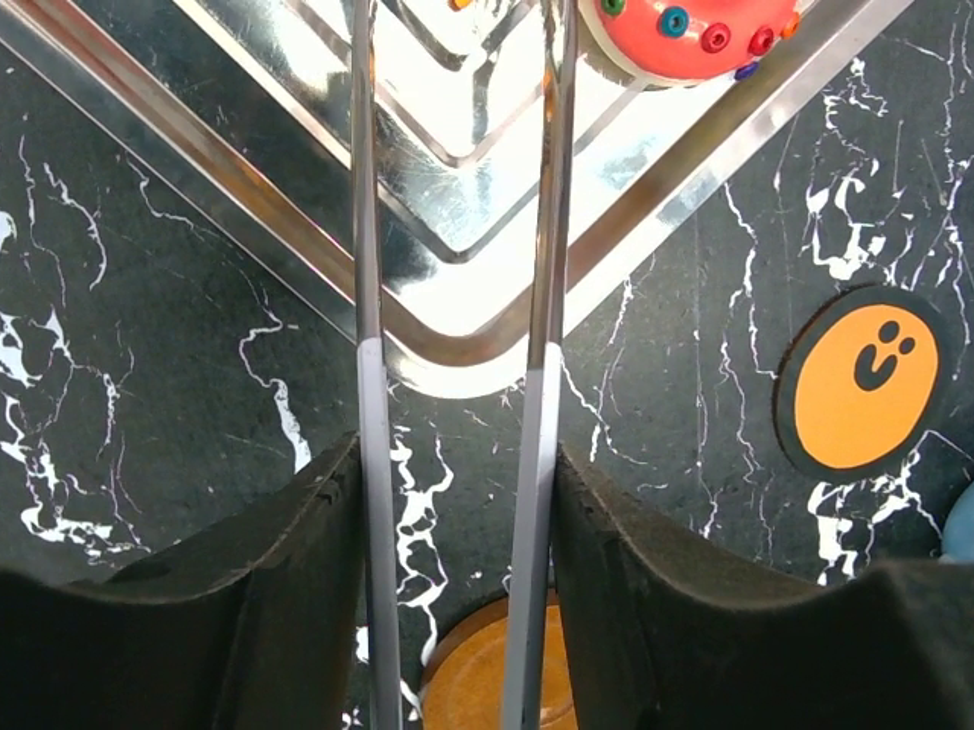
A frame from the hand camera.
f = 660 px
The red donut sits 5.3 inches from the gripper's fingertips.
